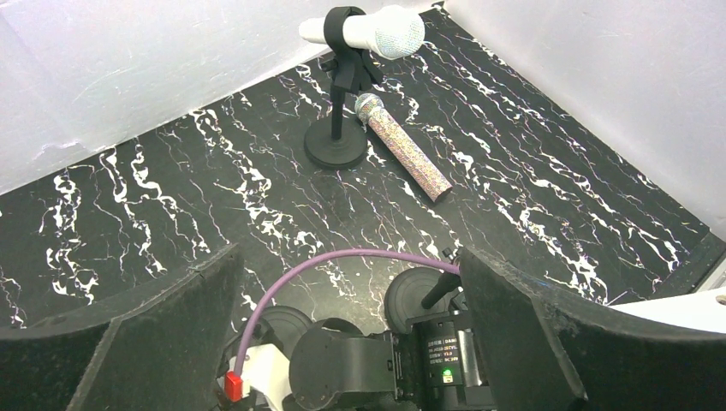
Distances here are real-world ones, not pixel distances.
[INFO] the spot at (514,205) distance from the spot at (630,62): 12.4 inches
[INFO] Distance (the spot at (288,95), the spot at (45,61)): 14.0 inches
[INFO] camera depth of the spot at (101,48): 19.8 inches
[INFO] measured depth of the spot at (45,61): 18.7 inches
[INFO] d(the spot at (92,138), the spot at (101,48)): 6.0 inches
[INFO] sensor-to-spot at (92,138) distance: 23.0 inches
[INFO] the spot at (514,205) z-depth: 24.4 inches
[INFO] the spot at (630,62) z distance from camera: 24.5 inches
